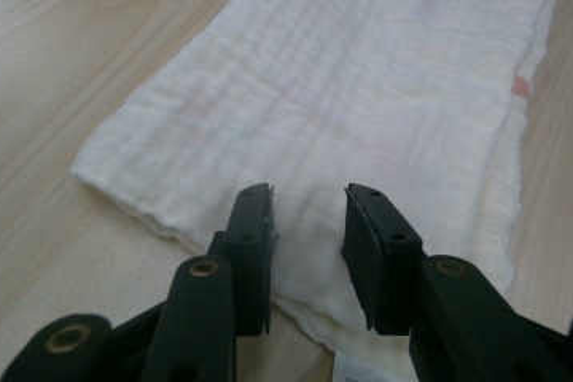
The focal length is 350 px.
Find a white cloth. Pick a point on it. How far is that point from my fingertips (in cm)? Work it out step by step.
Where the fingertips would meet: at (304, 214), depth ≈ 11.4 cm
White cloth: at (352, 104), depth ≈ 14.8 cm
Ahead = object depth − fingertip depth = 14.8 − 11.4 = 3.4 cm
Right of the fingertips ≈ 2.3 cm
Down from the fingertips ≈ -4.5 cm
Straight-line distance = √(ahead² + right² + down²) = √(3.4² + 2.3² + (-4.5)²) = 6.1 cm
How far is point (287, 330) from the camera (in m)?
0.108
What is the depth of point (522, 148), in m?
0.155
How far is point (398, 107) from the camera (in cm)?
15.2
